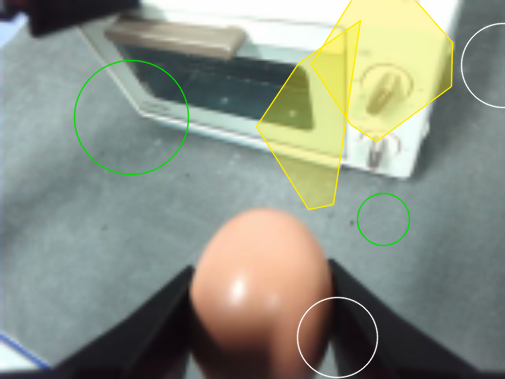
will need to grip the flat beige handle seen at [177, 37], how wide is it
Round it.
1 inch
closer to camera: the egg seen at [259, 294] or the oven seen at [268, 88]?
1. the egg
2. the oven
1
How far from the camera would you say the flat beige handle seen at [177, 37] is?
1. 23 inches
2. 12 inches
2
